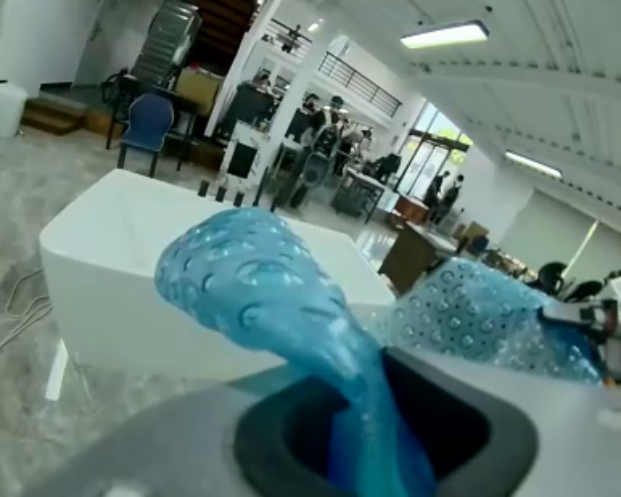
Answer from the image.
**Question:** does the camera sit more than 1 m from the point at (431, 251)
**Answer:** Yes.

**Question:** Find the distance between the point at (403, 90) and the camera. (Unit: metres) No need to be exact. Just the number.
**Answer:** 5.9

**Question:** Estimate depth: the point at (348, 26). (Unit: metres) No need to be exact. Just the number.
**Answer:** 2.7

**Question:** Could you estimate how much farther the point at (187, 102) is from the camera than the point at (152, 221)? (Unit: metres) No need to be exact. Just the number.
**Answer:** 1.6

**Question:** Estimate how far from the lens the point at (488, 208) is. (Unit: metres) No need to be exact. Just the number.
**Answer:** 5.0

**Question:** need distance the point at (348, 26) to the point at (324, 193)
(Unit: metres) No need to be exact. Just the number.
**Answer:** 2.9

